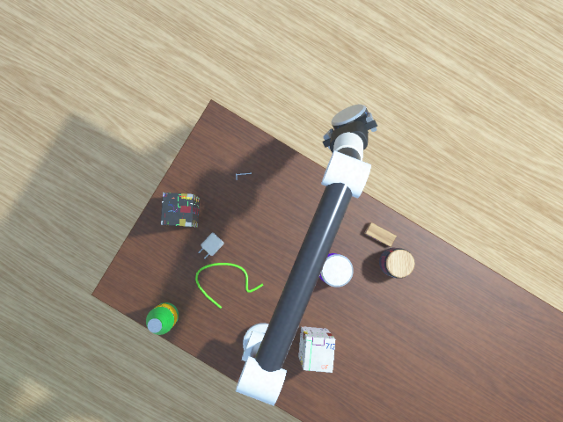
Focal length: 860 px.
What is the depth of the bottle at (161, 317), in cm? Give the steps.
Real size ≈ 5.6 cm
Opposite edges: (153, 309), (171, 327)
Apparent size = √((171 − 153)² + (327 − 309)²) = 25 px
Depth = focal length × real size ÷ apparent size = 860 × 5.6 ÷ 25 = 192.6 cm
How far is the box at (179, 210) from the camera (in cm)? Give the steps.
Real size ≈ 6.7 cm
Opposite edges: (179, 225), (181, 193)
Apparent size = √((181 − 179)² + (225 − 193)²) = 32 px
Depth = focal length × real size ÷ apparent size = 860 × 6.7 ÷ 32 = 180.1 cm
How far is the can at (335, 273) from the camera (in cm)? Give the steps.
Real size ≈ 7.3 cm
Opposite edges: (331, 286), (343, 256)
Apparent size = √((343 − 331)² + (286 − 256)²) = 32 px
Depth = focal length × real size ÷ apparent size = 860 × 7.3 ÷ 32 = 196.2 cm
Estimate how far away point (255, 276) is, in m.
2.042
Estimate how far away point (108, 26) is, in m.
2.796
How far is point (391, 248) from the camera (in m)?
2.028
